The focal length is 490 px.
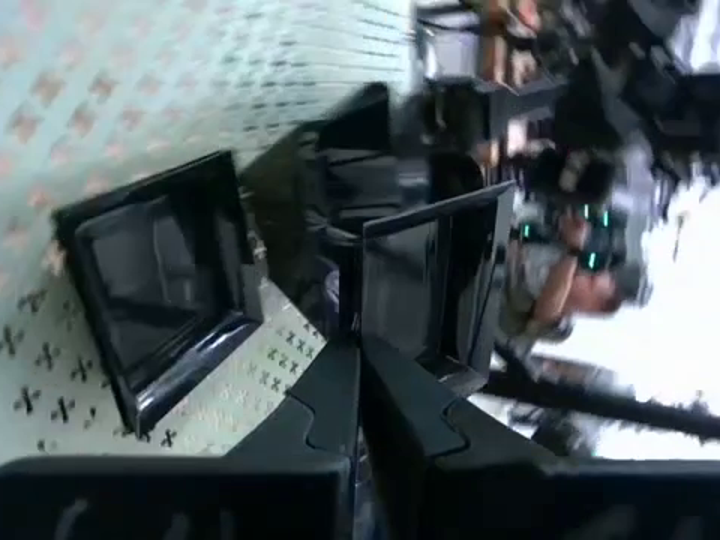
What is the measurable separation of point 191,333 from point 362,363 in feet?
0.275

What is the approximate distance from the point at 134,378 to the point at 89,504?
4.26 inches

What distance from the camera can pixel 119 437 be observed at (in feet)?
0.472

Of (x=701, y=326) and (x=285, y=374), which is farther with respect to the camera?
(x=701, y=326)

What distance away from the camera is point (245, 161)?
18.5 cm

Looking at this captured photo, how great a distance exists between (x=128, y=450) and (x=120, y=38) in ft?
0.405

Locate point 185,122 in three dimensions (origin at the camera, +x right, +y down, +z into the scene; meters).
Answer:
(-0.057, -0.049, 0.155)

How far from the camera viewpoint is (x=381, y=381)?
81mm

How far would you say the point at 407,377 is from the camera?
0.272ft

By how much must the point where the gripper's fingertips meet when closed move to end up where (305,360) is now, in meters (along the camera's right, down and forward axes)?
(-0.030, 0.028, 0.144)

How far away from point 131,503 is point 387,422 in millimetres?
49

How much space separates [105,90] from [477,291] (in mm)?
114

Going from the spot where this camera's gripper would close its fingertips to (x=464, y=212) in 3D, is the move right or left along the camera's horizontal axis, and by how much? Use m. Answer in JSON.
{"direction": "right", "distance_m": 0.026}

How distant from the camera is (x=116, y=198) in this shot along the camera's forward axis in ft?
0.407

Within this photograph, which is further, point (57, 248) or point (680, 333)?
point (680, 333)

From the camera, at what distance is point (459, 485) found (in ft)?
0.173

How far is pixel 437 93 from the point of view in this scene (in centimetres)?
61.6

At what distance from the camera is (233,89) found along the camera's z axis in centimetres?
17.4

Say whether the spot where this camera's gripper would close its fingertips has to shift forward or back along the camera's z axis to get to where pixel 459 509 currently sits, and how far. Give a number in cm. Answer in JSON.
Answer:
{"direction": "back", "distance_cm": 5.7}

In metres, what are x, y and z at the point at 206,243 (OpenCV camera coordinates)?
(-0.051, -0.009, 0.156)

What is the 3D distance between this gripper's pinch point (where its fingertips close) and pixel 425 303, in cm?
2.5

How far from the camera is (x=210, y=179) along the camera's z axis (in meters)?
0.155

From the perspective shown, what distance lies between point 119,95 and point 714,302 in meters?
3.458

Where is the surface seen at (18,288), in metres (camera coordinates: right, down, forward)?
(-0.082, 0.004, 0.109)

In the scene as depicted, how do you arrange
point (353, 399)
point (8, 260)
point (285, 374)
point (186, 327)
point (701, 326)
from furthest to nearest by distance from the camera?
point (701, 326) → point (285, 374) → point (186, 327) → point (8, 260) → point (353, 399)

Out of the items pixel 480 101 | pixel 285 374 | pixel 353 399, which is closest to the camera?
pixel 353 399

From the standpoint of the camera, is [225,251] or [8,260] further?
[225,251]
